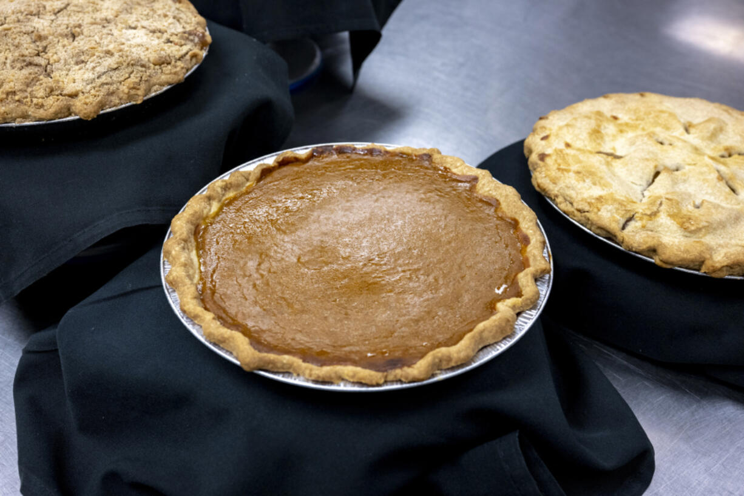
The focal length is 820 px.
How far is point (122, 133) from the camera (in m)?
0.666
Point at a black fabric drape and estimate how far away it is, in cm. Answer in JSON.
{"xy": [304, 436], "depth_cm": 50.3}
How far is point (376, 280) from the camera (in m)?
0.556
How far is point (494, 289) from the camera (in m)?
0.554
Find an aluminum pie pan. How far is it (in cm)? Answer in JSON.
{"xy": [359, 387], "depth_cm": 48.3}
